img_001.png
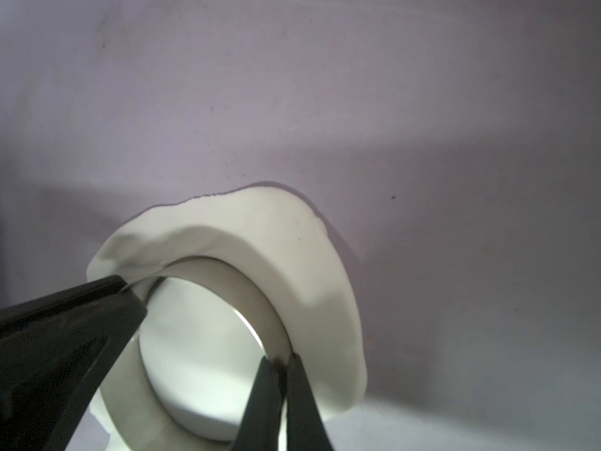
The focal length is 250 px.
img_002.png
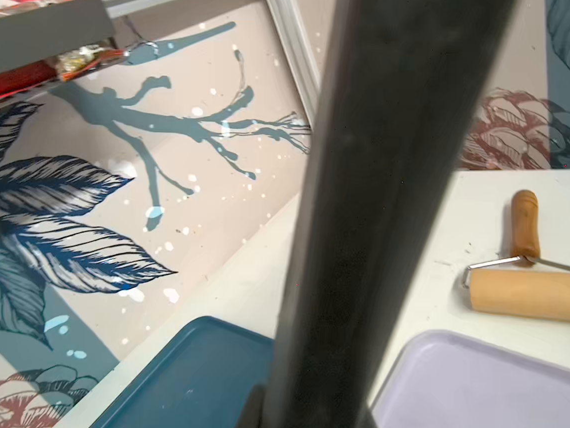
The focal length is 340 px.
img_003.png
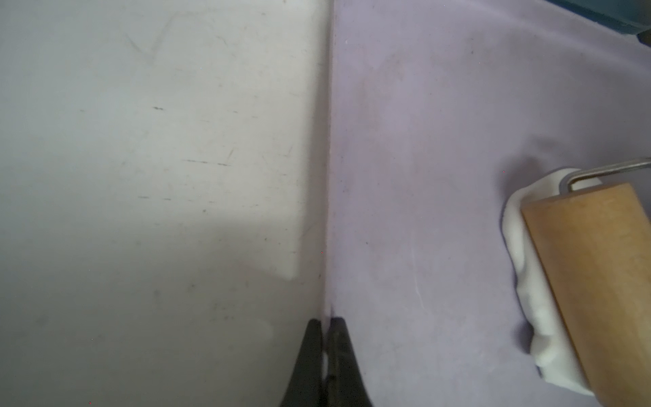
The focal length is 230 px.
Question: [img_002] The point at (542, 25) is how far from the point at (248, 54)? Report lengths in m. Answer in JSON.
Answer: {"result_m": 0.493}

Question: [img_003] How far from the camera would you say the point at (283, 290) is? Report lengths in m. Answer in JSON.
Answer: {"result_m": 0.097}

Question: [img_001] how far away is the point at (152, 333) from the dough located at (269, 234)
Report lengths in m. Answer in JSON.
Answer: {"result_m": 0.070}

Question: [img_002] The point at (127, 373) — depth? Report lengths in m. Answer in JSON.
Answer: {"result_m": 0.484}

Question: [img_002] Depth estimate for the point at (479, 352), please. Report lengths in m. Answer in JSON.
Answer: {"result_m": 0.308}

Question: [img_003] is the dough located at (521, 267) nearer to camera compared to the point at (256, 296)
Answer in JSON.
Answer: {"result": false}

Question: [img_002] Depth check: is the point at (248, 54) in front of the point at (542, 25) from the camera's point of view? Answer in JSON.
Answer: {"result": false}

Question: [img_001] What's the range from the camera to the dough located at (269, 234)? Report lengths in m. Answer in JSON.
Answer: {"result_m": 0.090}

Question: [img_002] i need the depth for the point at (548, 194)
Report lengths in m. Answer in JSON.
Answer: {"result_m": 0.439}

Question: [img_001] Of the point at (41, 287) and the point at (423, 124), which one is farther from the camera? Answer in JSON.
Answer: {"result": "point at (41, 287)"}

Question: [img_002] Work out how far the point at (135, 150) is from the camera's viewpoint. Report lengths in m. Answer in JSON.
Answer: {"result_m": 0.539}

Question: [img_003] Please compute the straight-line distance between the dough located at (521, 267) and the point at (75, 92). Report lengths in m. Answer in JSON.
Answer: {"result_m": 0.209}

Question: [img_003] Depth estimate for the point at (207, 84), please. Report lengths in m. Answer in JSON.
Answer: {"result_m": 0.096}

